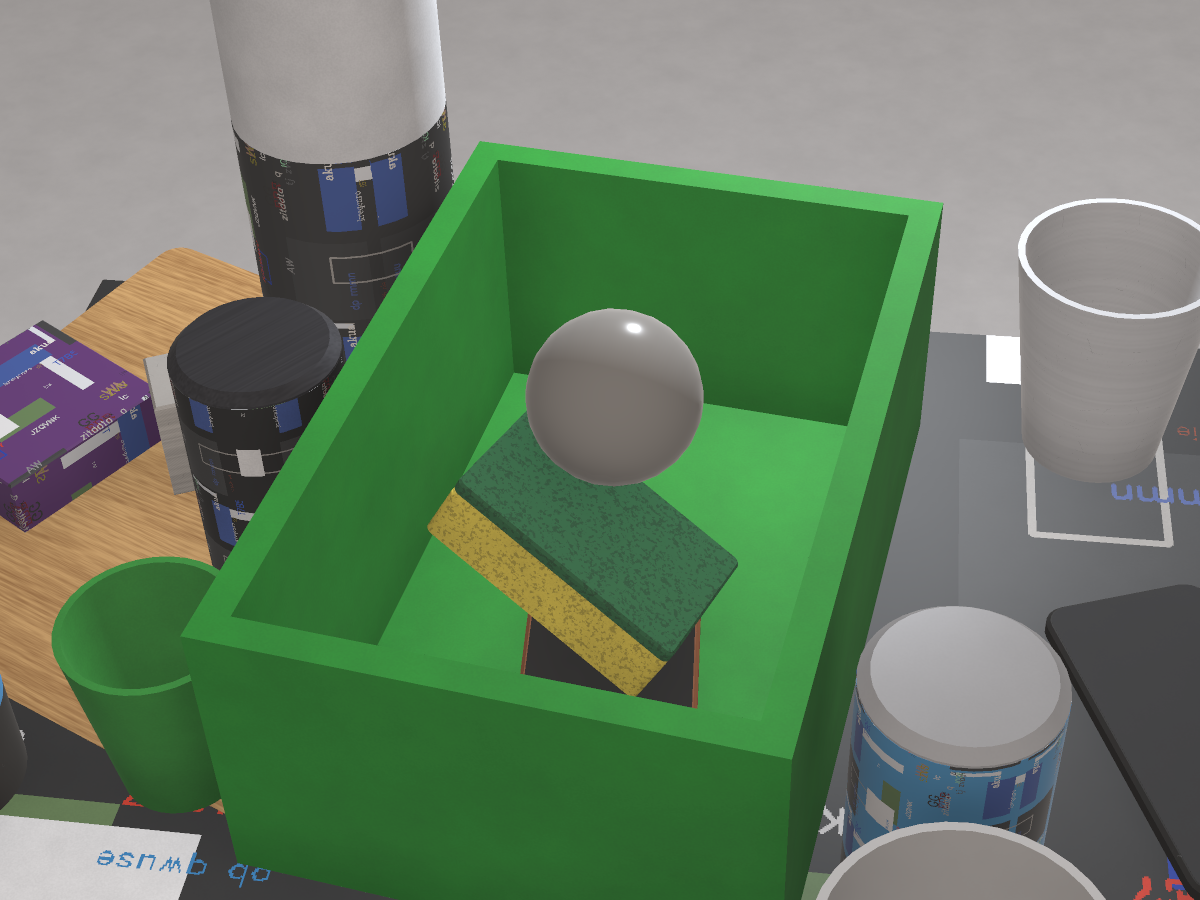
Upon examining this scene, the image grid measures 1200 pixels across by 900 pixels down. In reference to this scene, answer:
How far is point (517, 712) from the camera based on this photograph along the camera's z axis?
23.66 inches

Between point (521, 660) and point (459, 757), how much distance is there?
0.146 metres

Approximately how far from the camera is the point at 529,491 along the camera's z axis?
2.384 ft

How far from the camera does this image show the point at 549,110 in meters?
2.625

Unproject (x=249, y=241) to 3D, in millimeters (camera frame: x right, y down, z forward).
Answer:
(-436, -259, 2417)

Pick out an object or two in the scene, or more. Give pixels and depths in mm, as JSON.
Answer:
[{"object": "box", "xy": [64, 422], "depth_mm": 848}, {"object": "cup", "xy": [1100, 358], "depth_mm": 785}]

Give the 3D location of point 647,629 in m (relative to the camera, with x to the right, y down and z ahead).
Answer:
(0.017, 0.066, 0.711)

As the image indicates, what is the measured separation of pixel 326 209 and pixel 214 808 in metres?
0.239

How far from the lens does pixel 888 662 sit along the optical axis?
1.981ft

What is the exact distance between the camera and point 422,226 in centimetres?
80.1

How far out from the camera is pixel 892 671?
60.1 centimetres

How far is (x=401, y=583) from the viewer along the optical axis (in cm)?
79.4

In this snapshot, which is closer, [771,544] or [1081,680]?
[1081,680]

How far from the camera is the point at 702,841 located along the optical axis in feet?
2.025

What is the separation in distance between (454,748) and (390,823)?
5.5 centimetres

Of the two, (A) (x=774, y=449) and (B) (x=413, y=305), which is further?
(A) (x=774, y=449)

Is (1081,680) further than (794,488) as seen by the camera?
No

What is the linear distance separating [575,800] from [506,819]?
0.099 feet
